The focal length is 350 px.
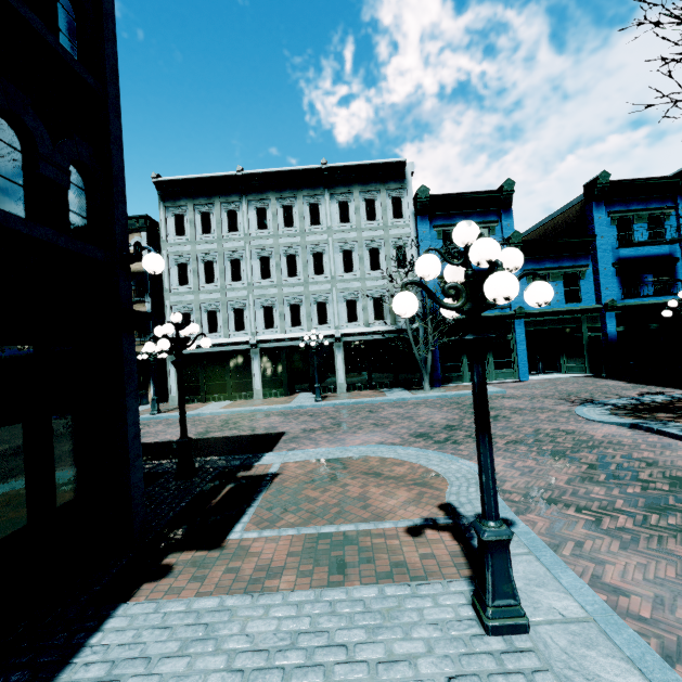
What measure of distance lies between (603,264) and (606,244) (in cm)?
115

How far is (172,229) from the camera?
2107cm

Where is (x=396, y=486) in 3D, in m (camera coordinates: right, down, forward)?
(1.03, 2.69, 6.47)

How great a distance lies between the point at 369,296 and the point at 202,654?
16.9 m

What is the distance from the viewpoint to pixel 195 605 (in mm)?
3701

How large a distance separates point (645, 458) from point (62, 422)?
10335mm

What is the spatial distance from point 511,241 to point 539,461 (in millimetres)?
15620

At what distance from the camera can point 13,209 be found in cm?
387

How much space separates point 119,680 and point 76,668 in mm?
495

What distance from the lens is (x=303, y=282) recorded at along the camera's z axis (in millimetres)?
20723

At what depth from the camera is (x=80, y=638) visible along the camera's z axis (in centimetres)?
338

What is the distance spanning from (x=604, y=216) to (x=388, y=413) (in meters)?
17.9

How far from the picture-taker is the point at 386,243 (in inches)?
815

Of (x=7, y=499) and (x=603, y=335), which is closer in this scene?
(x=7, y=499)

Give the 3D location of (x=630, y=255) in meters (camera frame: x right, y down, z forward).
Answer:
(16.96, -5.05, 20.22)

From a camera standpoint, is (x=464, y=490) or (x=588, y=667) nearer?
(x=588, y=667)

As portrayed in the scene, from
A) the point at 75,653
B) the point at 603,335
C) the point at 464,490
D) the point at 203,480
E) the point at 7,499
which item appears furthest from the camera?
the point at 603,335

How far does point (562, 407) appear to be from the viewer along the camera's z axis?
1265 cm

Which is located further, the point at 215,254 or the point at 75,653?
the point at 215,254

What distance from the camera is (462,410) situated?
13465mm

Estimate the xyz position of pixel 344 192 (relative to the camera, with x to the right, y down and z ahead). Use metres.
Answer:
(0.19, -9.00, 20.88)

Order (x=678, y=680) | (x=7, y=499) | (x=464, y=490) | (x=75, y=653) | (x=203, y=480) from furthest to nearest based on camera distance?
(x=203, y=480) → (x=464, y=490) → (x=7, y=499) → (x=75, y=653) → (x=678, y=680)

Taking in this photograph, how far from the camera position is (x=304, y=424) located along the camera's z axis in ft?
43.1
